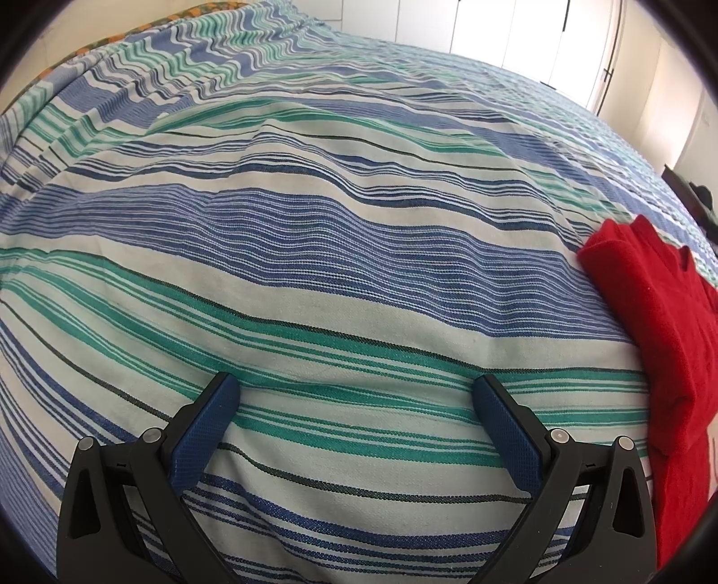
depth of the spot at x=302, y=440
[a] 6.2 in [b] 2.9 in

[b] 2.9 in

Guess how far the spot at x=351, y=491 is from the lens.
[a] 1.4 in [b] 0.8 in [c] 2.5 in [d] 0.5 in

[c] 2.5 in

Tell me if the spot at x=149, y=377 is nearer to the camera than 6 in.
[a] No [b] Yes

[b] Yes

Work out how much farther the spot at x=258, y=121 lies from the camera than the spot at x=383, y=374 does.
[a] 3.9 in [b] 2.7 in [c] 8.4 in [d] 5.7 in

[a] 3.9 in

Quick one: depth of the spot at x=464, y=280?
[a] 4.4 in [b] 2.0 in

[a] 4.4 in

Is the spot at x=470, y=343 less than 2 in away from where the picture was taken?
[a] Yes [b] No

[b] No

